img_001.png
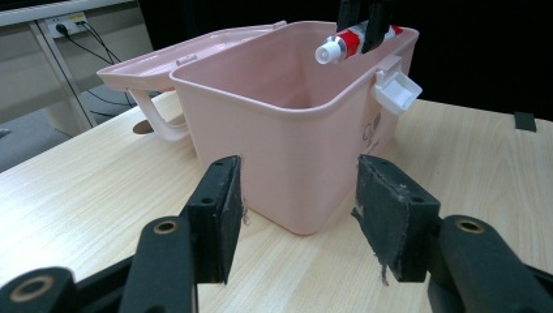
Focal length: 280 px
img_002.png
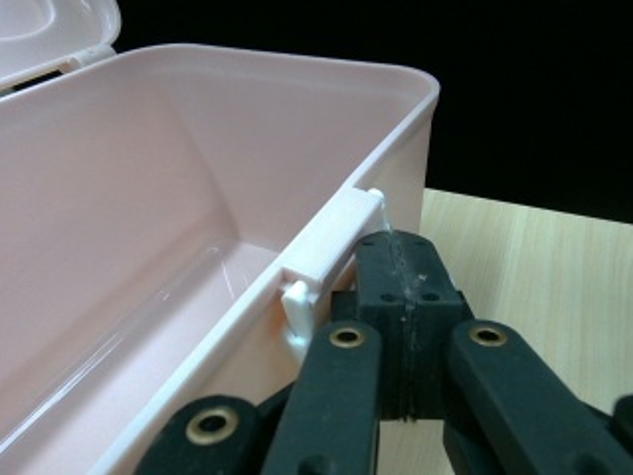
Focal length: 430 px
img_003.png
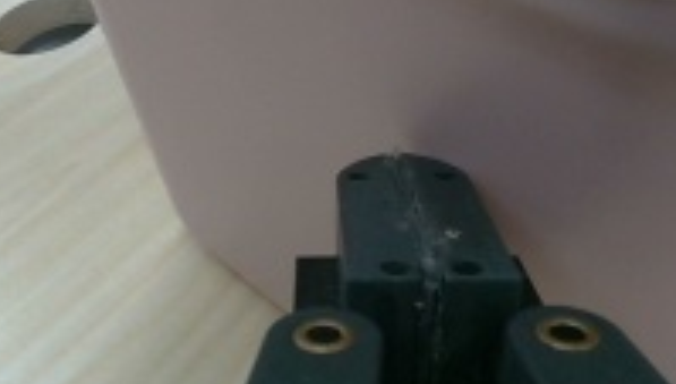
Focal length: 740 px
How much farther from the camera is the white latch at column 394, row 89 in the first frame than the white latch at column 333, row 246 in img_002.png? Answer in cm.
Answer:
14.8 centimeters
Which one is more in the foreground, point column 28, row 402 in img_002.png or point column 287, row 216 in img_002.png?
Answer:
point column 28, row 402 in img_002.png
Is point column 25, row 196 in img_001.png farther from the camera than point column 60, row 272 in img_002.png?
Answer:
yep
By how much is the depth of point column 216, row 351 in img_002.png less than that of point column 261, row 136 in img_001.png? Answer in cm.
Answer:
13.0 centimeters
